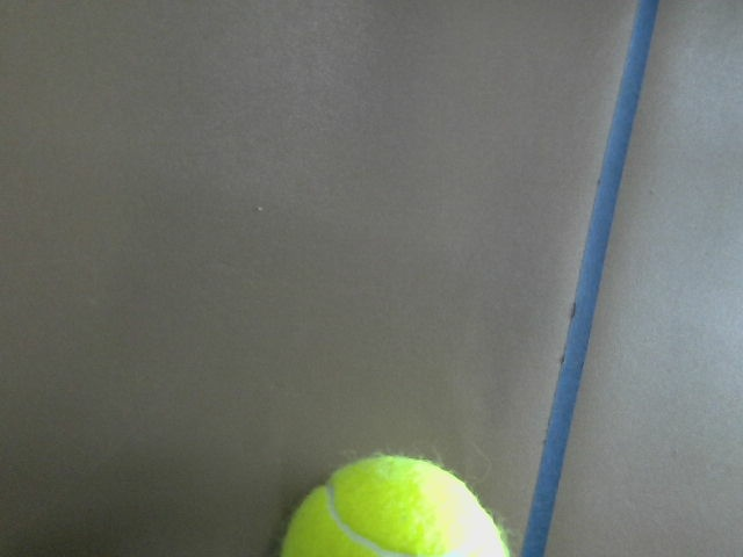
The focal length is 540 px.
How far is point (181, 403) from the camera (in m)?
0.187
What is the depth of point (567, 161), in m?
0.228
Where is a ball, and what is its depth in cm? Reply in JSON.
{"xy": [386, 505], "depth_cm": 14.7}
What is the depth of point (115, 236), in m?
0.183
